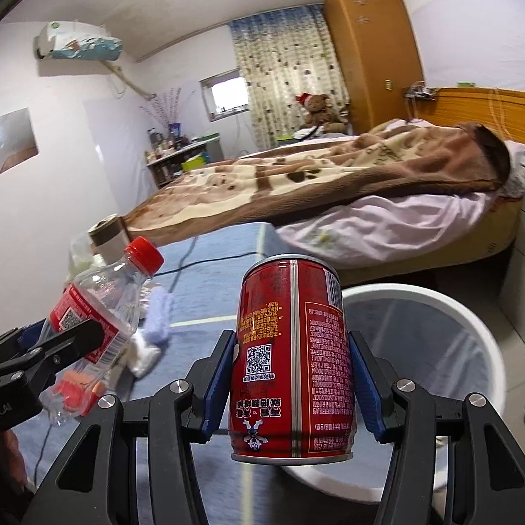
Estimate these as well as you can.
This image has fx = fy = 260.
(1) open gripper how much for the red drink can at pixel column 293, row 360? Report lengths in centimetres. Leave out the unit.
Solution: 5
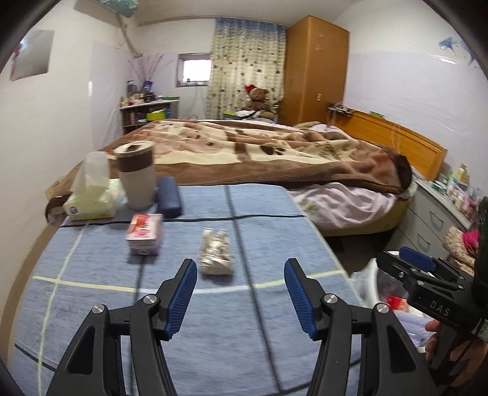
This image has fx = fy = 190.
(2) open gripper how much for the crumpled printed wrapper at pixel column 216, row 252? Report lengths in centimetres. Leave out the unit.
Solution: 4
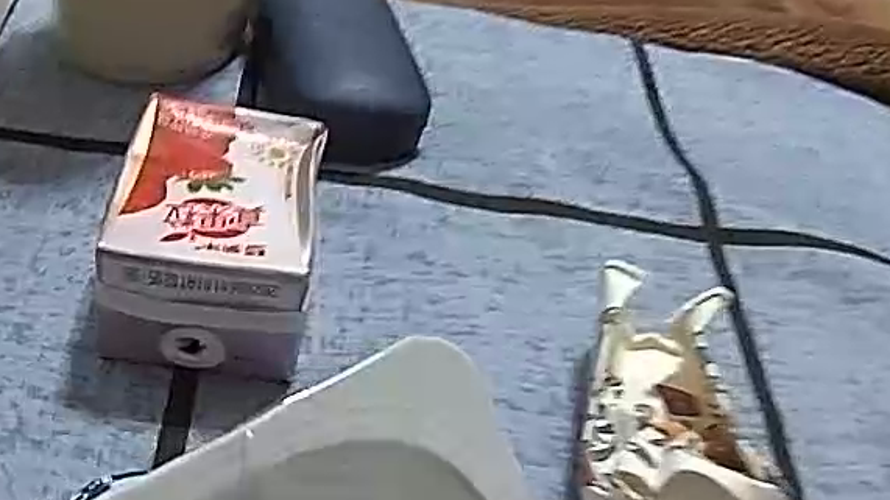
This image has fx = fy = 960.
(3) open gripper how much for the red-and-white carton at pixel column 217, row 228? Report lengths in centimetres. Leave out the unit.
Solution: 5
